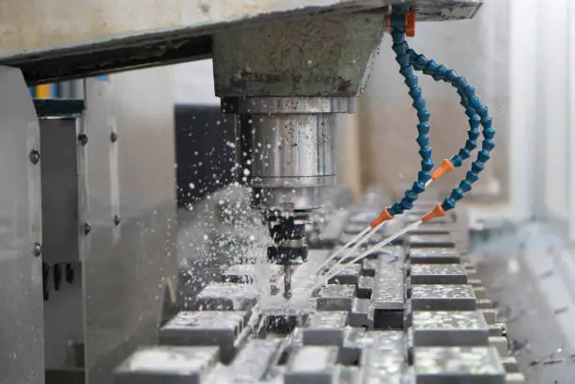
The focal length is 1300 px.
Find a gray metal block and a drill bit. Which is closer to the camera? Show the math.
Gray metal block: pixel (205, 330), depth ≈ 162.4 cm
Drill bit: pixel (287, 280), depth ≈ 191.1 cm
Depths: 162.4 < 191.1
Closer to the camera: gray metal block
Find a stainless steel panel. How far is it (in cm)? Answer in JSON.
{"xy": [60, 190], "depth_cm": 221.6}
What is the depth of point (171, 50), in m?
1.957
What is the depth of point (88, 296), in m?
2.304
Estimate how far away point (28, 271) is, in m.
1.802
